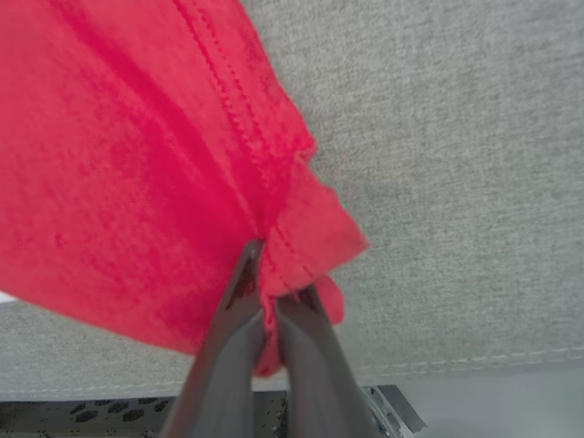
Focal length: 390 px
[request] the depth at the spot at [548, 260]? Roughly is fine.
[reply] ~13 cm
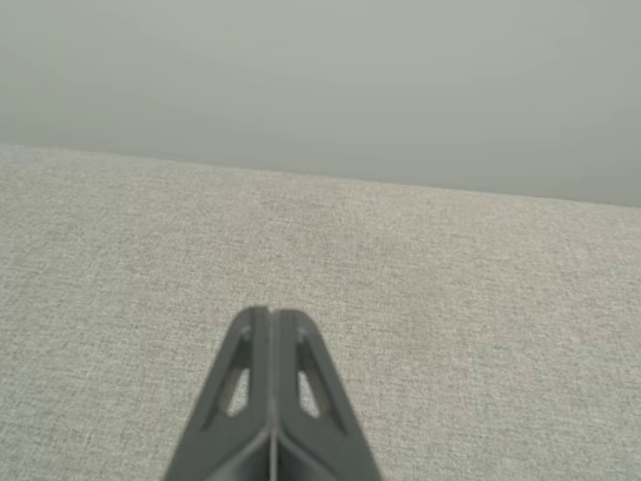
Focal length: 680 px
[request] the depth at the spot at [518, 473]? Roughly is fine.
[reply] ~27 cm
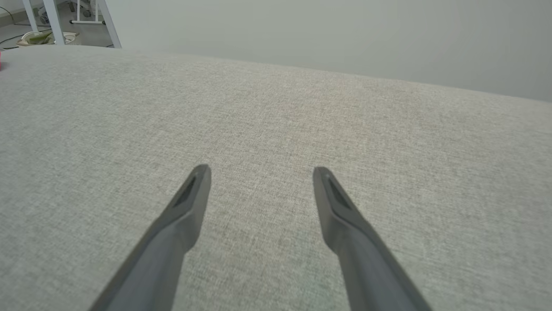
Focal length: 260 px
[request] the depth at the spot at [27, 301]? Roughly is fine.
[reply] ~10 cm
